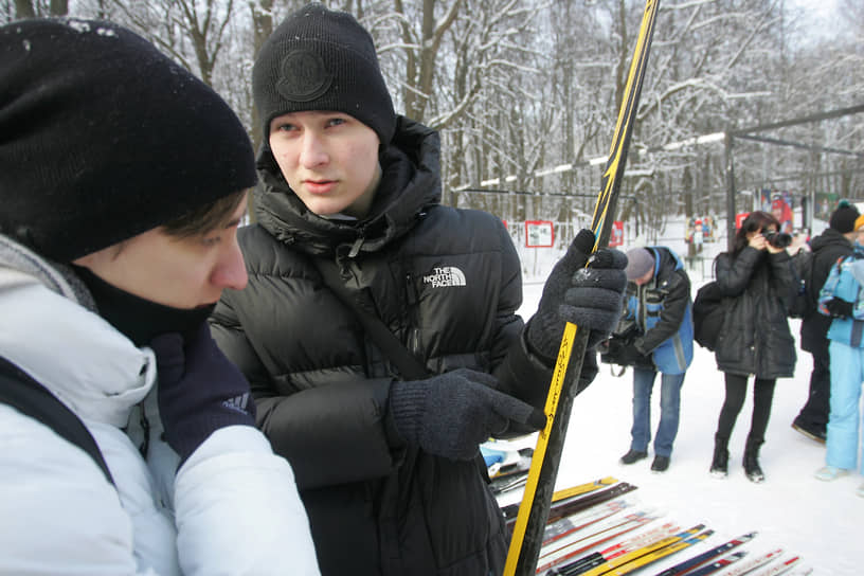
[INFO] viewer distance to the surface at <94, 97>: 583 millimeters.
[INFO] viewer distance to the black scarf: 654 millimeters.
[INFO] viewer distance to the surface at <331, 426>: 955 millimeters.
